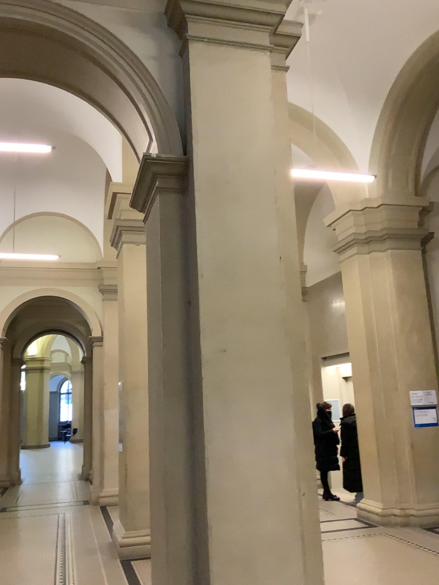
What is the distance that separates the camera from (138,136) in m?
4.04

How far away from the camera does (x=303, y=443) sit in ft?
10.5

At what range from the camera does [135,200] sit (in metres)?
3.48

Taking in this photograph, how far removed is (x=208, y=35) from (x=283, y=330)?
1885 millimetres

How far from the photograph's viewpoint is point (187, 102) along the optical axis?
11.1ft

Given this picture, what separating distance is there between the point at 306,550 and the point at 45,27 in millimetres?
3456

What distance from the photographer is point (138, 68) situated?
3.46 m

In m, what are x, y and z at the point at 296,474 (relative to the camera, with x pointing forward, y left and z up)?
(3.07, -0.43, -1.02)

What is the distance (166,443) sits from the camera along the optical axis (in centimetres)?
315

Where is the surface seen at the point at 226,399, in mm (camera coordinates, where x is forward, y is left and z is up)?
(3015, -37, -589)

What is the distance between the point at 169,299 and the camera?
320 centimetres

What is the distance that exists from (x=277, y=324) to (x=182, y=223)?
2.68ft

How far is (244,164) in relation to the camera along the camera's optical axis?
3344 millimetres

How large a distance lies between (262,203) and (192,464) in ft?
5.15

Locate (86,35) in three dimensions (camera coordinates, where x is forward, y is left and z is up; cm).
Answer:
(341, 83, 160)

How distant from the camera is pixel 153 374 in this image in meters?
3.20

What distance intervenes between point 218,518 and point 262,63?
109 inches

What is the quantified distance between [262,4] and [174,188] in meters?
1.33
